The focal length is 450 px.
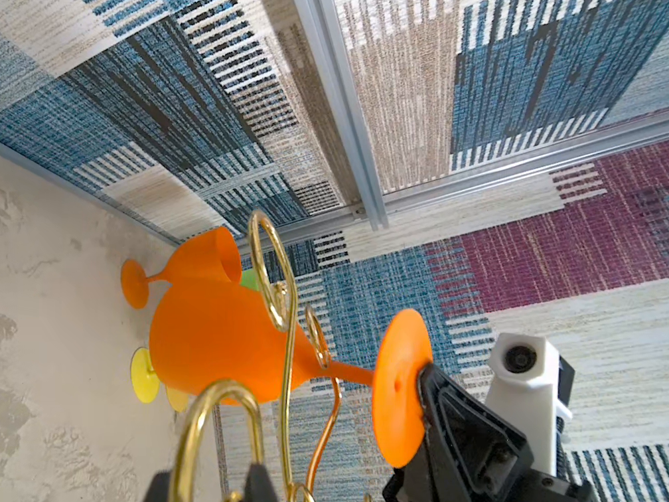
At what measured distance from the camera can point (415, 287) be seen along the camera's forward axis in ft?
2.87

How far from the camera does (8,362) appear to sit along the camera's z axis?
0.38m

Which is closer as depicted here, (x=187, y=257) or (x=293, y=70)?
(x=293, y=70)

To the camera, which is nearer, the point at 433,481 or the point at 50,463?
the point at 433,481

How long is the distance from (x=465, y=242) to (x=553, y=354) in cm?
53.9

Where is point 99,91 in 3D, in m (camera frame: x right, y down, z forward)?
(-0.261, -0.169, 0.449)

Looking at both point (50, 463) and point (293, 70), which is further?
point (293, 70)

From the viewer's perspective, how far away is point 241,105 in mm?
550

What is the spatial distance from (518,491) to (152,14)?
44.0 cm

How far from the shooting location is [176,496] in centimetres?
7.8

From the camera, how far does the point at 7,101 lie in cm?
40.8

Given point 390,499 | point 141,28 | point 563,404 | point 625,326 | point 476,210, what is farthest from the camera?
point 476,210

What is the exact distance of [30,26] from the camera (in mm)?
349

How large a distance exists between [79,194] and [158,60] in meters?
0.24

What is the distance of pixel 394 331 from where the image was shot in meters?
0.25

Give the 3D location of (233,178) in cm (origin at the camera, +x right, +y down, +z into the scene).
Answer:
(-16.6, -11.0, 70.4)

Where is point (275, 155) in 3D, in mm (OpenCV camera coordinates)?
(-93, -136, 679)

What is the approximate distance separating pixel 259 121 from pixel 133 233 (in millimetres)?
278

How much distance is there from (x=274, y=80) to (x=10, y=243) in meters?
0.35

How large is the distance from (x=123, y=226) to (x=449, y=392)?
54.7 cm

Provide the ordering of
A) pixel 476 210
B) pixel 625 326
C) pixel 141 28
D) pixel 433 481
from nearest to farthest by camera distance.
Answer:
pixel 433 481 → pixel 141 28 → pixel 625 326 → pixel 476 210

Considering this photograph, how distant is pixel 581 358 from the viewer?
0.81 meters

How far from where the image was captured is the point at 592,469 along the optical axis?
2.526 feet
